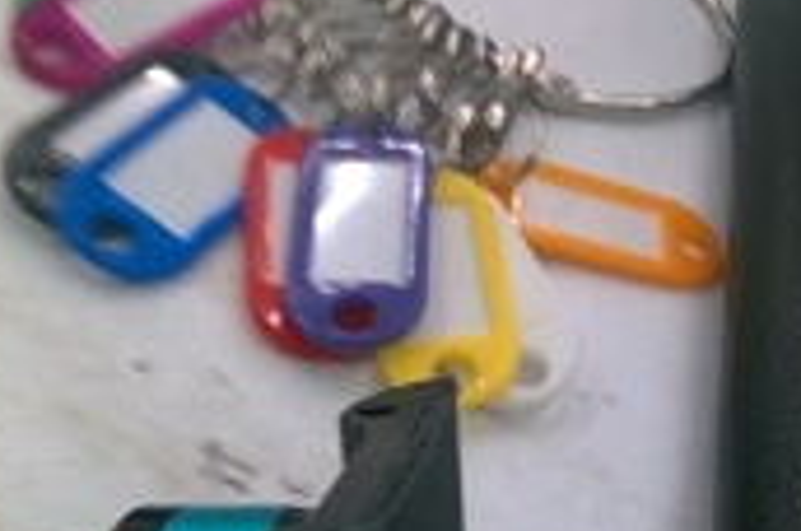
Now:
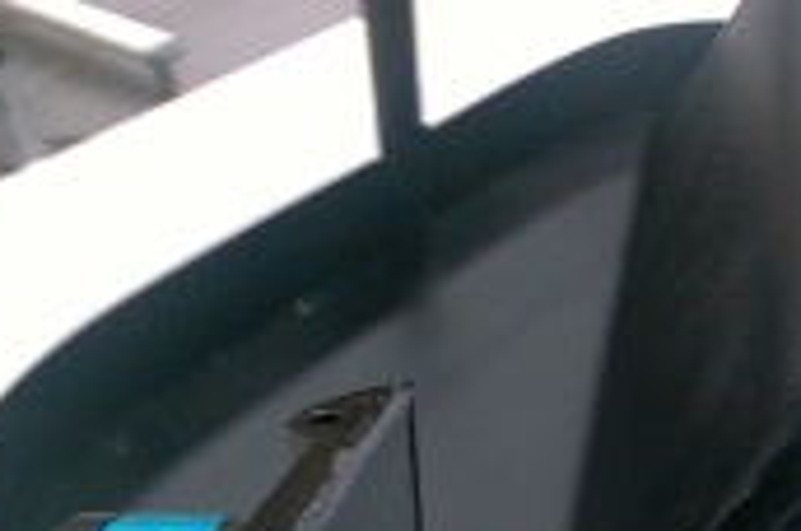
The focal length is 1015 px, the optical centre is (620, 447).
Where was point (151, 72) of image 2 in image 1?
out of view
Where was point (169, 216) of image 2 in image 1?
out of view
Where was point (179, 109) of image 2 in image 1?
out of view
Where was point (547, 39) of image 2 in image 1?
out of view
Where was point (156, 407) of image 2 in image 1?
out of view
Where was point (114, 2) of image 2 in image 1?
out of view
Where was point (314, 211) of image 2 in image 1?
out of view
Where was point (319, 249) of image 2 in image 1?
out of view
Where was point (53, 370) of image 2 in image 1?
out of view
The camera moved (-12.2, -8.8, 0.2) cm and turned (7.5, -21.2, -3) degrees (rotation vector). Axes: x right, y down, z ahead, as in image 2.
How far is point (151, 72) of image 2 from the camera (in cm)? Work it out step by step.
In image 1: out of view, so can't triangulate
Depth by eye ≈ 147.9 cm
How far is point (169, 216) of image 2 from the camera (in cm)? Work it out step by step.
In image 1: out of view, so can't triangulate
Depth by eye ≈ 29.7 cm
